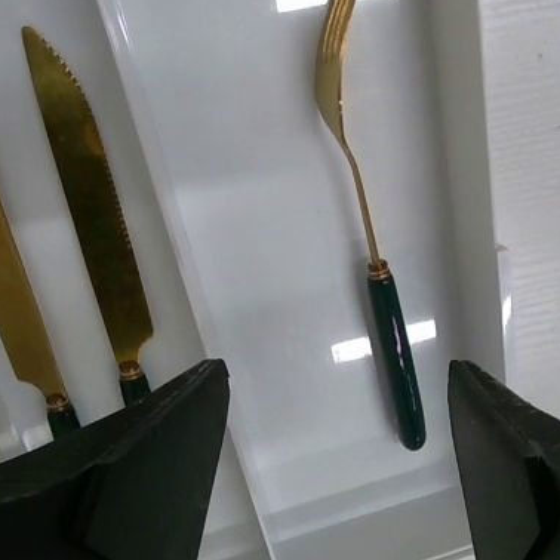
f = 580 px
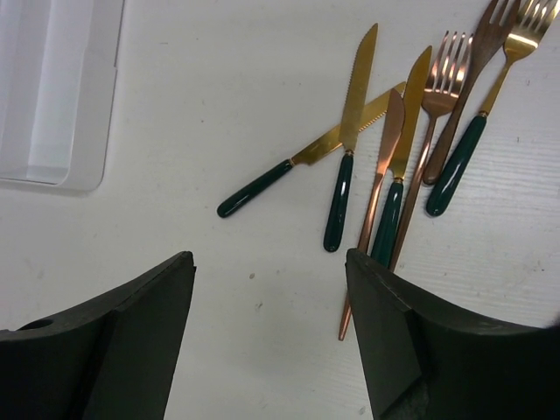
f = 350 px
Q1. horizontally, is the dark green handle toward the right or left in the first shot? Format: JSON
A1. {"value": "right"}

